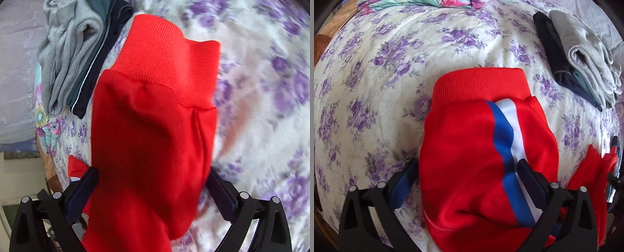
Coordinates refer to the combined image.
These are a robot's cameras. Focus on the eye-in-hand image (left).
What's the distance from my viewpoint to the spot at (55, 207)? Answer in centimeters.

~4.6 centimeters

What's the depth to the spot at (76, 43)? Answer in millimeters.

~137 millimeters

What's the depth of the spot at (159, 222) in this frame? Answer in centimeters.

~9.0 centimeters

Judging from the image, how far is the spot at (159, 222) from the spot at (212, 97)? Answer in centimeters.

~11.1 centimeters

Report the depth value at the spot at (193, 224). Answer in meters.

~0.097 meters

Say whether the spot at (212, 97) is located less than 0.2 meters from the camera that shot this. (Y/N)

Y

